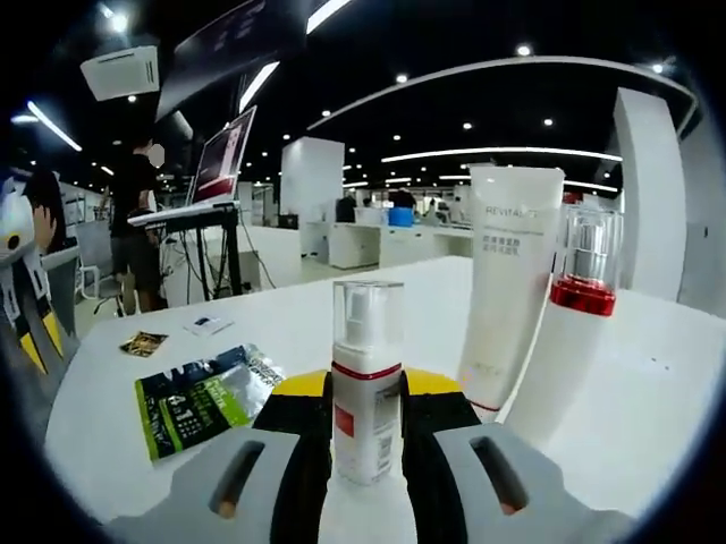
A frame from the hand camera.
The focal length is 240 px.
**I'd like to know which is nearer the camera: the point at x=172, y=365 or the point at x=515, y=152.
(a) the point at x=172, y=365 (b) the point at x=515, y=152**
(a)

**Depth reading at the point at x=343, y=266?
(a) 6.3 meters (b) 3.9 meters**
(b)

**how far is the point at x=515, y=152 from the point at x=172, y=379 in real life
(a) 5.7 meters (b) 15.5 meters (c) 9.4 meters (d) 25.6 meters**
(a)

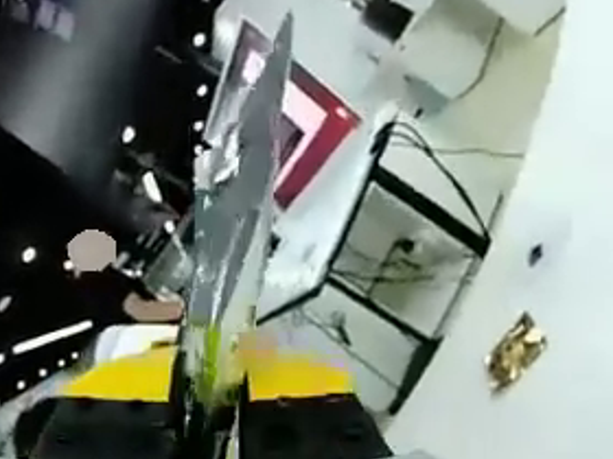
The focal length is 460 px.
**I'd like to know which is nearer the camera: the point at x=329, y=119 or the point at x=535, y=215.
(a) the point at x=329, y=119 (b) the point at x=535, y=215**
(b)

**Depth reading at the point at x=368, y=326?
(a) 2.0 meters (b) 3.3 meters (c) 1.2 meters**
(a)

**how far is the point at x=329, y=119 from the point at x=414, y=357 in real life
(a) 1.5 meters (b) 1.0 meters (c) 0.6 meters**
(a)

